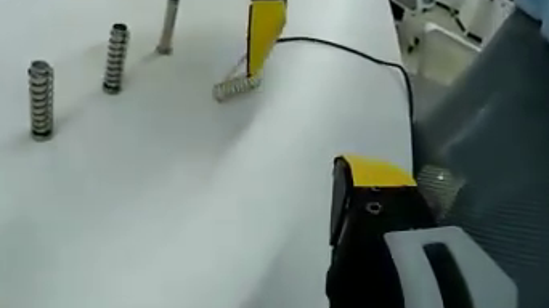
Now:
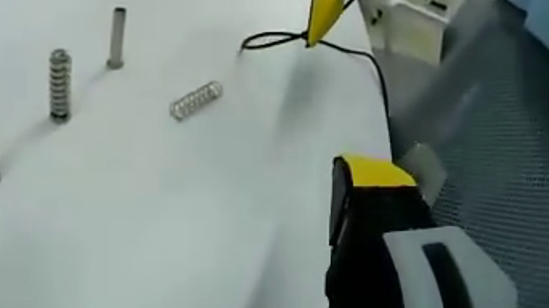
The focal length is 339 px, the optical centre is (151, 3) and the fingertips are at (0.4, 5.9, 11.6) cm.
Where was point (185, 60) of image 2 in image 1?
[229, 52]
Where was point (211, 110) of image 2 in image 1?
[250, 97]
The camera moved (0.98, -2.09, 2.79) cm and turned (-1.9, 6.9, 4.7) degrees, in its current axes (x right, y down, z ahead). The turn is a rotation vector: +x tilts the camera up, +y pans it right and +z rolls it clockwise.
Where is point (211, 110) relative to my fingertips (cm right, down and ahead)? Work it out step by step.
Same point in image 1: (250, 97)
Lens distortion: small
Without the rotation = (250, 97) rotated by (1.9, -6.9, -4.7) degrees = (213, 76)
Shift in y = 76 - 110 = -34 px
Pixels from centre = 76 - 3 = 73 px
Depth = (focal length * move down - pixels from centre * move ahead) / shift = (339 * (-2.09) - 73 * 2.79) / (-34) = (-708.51 - 203.67) / (-34) = -912.18 / (-34) = 26.8 cm
Right of the camera ≈ 5.0 cm
Down from the camera ≈ 9.0 cm
Offset = (right, down, depth) - fingertips = (5.0, 9.0, 26.8) - (0.4, 5.9, 11.6) = (4.6, 3.1, 15.2) cm
Between the fingers? no
